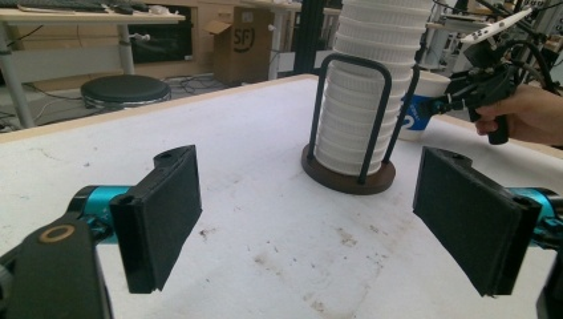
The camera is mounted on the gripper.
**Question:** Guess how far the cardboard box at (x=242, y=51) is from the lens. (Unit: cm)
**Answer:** Roughly 255.2 cm

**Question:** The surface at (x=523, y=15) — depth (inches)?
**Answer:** Roughly 14.8 in

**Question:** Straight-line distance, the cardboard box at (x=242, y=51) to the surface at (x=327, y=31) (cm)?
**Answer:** Roughly 90.6 cm

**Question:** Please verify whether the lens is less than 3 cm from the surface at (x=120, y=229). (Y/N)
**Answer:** N

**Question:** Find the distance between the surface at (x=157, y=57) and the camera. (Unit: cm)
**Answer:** Roughly 252.7 cm

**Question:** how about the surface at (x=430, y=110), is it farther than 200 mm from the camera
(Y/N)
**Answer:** Y

